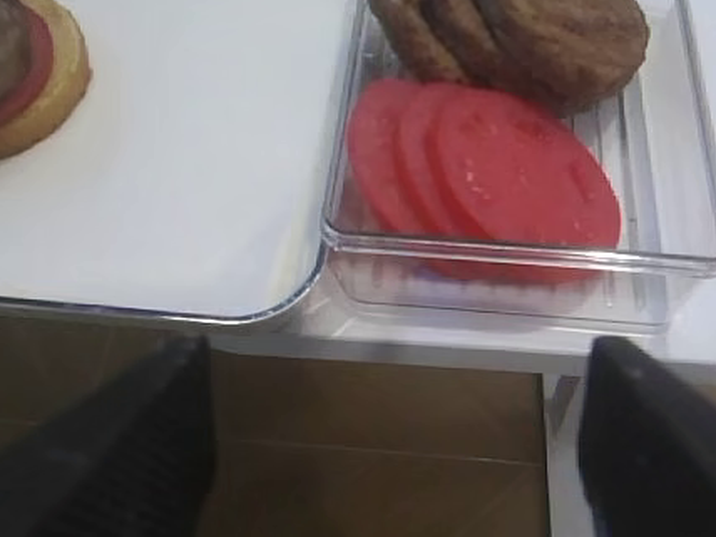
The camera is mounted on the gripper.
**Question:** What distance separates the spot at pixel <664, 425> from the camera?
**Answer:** about 3.5 in

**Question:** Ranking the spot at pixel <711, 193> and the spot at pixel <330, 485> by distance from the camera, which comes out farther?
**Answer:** the spot at pixel <330, 485>

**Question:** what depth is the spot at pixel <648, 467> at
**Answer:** about 3.7 in

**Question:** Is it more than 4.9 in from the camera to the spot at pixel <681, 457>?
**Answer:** no

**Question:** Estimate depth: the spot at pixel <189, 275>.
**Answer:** about 12.2 in

